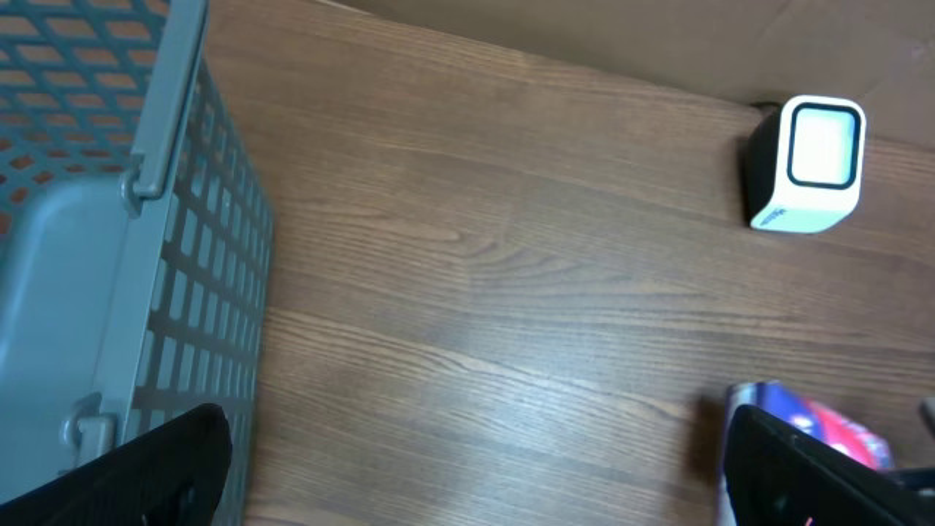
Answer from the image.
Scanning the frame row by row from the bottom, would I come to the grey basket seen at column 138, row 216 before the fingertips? No.
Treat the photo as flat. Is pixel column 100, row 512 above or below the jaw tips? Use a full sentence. In the photo, pixel column 100, row 512 is below the jaw tips.
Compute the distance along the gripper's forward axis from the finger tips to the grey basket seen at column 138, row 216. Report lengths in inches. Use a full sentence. Projected onto the approach axis, the distance from the fingertips to the grey basket seen at column 138, row 216 comes to 4.9 in.
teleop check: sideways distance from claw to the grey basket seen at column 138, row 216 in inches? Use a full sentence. To be in line with the grey basket seen at column 138, row 216, the fingertips should slide 5.8 in to the left.
